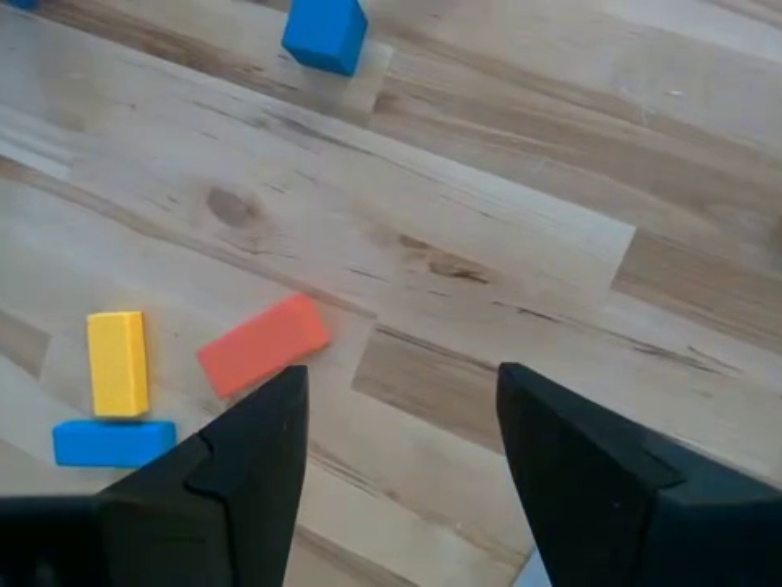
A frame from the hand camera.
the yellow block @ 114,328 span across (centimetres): 3.1
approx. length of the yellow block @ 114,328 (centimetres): 5.9
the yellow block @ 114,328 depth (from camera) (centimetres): 30.3
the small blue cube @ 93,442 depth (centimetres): 31.2
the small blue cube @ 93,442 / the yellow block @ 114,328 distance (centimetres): 7.1
